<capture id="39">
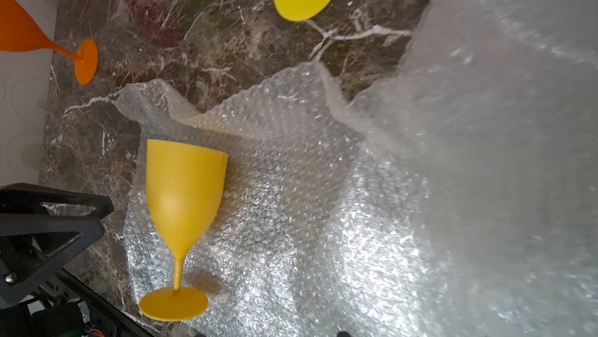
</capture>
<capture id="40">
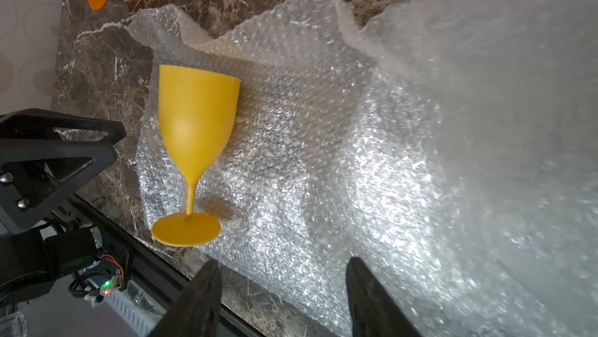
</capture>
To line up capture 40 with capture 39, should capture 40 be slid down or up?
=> down
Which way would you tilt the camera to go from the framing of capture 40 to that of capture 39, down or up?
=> up
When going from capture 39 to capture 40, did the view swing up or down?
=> down
